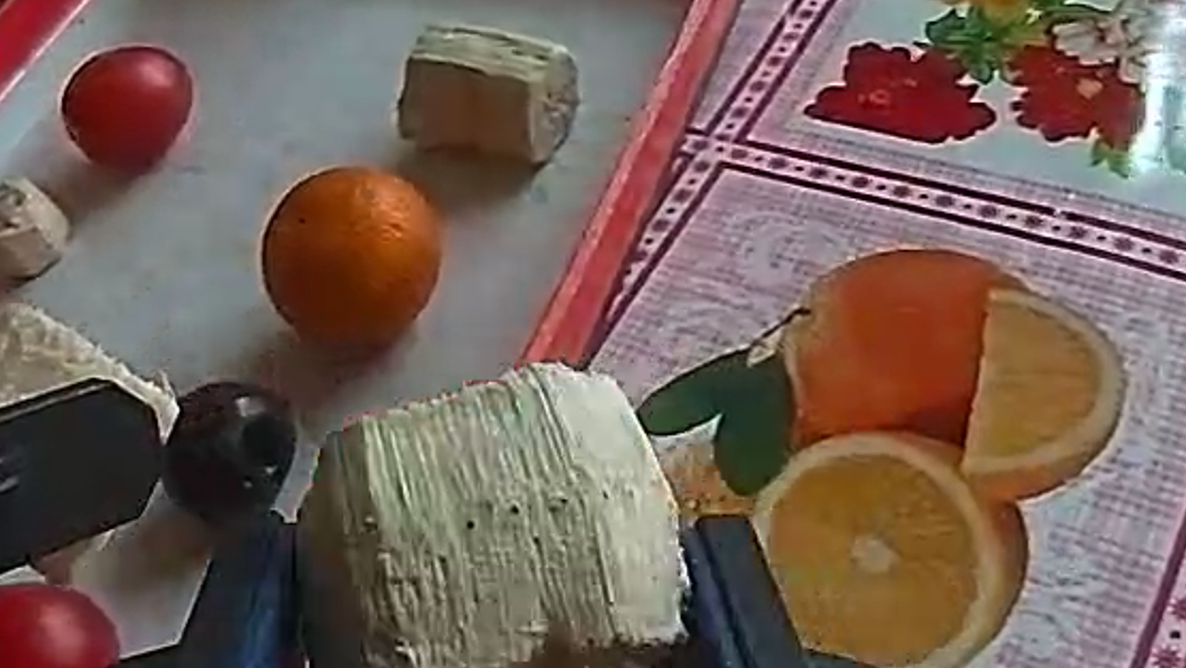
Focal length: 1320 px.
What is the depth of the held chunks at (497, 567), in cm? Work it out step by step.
Real span ≈ 3.2 cm
Edges: (302, 626), (676, 514)
Apparent span = √((676 - 302)² + (626 - 514)²) = 390 px
Distance = focal length · real span / apparent span = 1320 · 3.2 / 390 = 10.8 cm
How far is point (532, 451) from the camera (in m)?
0.107
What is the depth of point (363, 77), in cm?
33.1
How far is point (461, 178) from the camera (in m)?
0.294
